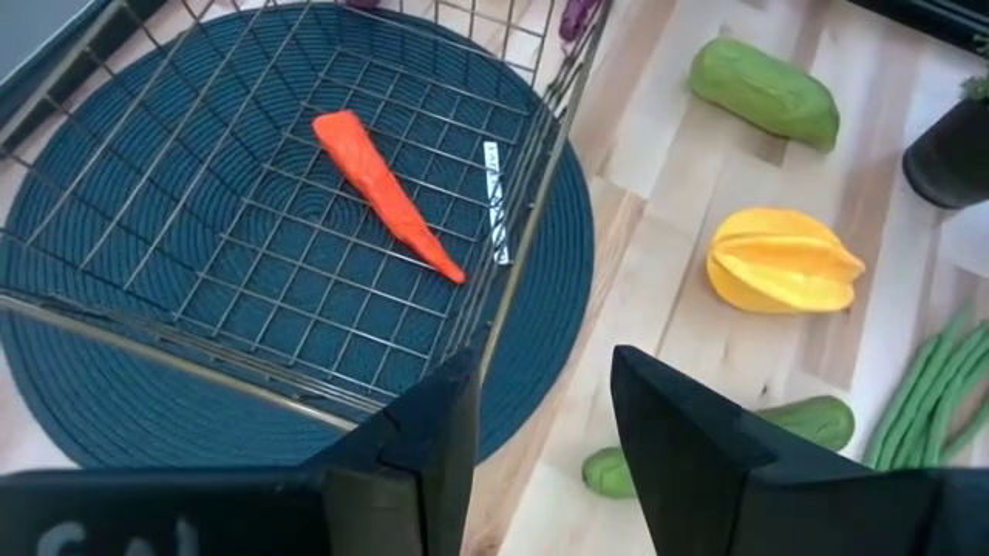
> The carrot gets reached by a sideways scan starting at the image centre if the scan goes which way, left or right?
left
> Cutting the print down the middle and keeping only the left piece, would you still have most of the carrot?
yes
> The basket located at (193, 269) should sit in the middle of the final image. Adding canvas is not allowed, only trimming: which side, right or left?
right
